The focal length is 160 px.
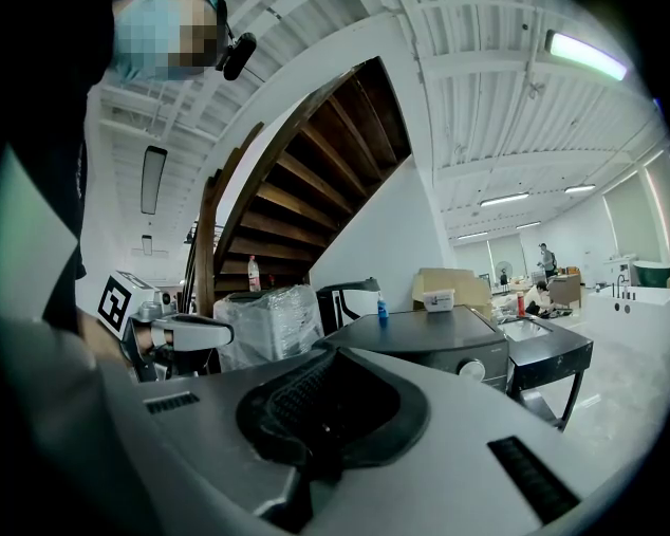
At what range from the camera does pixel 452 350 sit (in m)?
0.30

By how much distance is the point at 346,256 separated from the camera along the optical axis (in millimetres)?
2034

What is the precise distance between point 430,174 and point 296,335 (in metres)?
2.54

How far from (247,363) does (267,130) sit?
1.67 m

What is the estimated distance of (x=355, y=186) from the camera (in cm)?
164.2

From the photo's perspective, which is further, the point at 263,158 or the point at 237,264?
the point at 237,264

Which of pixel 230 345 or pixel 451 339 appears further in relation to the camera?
pixel 230 345

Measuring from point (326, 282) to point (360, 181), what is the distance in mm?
1381

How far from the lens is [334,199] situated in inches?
62.91

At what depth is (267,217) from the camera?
139.5cm

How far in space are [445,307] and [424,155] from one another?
5.996 feet

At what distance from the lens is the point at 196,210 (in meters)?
1.89

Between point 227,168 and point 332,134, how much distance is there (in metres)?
0.98

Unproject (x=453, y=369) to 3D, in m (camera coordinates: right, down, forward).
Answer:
(0.287, 0.247, 0.293)

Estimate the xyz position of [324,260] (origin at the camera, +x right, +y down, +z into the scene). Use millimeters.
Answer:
(-138, -101, 2176)

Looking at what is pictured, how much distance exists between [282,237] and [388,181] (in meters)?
1.46

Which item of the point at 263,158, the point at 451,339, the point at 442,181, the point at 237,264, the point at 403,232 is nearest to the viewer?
the point at 451,339

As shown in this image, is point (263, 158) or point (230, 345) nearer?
point (230, 345)

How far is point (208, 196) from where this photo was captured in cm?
134.5

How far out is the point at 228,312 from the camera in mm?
829

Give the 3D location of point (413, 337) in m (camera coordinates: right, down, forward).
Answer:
(0.244, 0.218, 0.443)

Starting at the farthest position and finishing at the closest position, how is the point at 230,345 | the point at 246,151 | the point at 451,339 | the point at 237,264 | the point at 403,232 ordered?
the point at 403,232 → the point at 237,264 → the point at 246,151 → the point at 230,345 → the point at 451,339

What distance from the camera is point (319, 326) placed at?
1.05m
